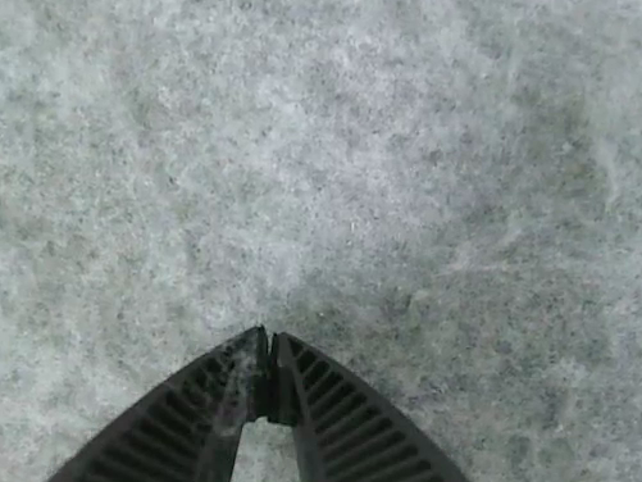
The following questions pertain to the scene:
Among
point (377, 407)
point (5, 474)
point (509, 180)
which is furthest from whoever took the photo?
point (509, 180)

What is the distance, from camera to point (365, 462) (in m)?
0.090

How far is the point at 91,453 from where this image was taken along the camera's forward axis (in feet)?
0.285

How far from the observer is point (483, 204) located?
0.523 ft

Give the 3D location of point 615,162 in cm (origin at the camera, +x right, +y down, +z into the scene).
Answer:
(8.3, -2.2, 16.6)

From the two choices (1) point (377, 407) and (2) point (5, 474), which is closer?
(1) point (377, 407)

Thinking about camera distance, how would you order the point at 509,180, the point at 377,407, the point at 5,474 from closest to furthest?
1. the point at 377,407
2. the point at 5,474
3. the point at 509,180

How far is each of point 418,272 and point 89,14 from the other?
0.108 meters

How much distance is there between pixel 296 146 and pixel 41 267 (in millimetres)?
71

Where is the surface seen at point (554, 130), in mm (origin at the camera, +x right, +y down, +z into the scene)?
(65, -31, 164)

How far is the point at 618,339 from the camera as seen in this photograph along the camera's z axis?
0.528ft

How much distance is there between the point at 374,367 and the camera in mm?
150

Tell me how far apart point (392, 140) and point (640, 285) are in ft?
0.263

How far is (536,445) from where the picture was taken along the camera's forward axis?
0.154 m

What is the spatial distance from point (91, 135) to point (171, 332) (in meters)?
0.054

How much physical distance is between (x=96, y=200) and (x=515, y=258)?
0.111 metres

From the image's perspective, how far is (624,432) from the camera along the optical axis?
0.159m

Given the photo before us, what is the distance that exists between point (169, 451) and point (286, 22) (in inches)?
4.50

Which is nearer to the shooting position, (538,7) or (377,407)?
(377,407)

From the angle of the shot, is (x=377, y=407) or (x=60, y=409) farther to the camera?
(x=60, y=409)

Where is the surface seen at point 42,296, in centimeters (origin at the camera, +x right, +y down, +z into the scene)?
(-6.8, 1.4, 14.0)

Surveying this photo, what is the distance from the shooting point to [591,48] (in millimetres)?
168

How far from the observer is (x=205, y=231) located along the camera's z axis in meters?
0.148
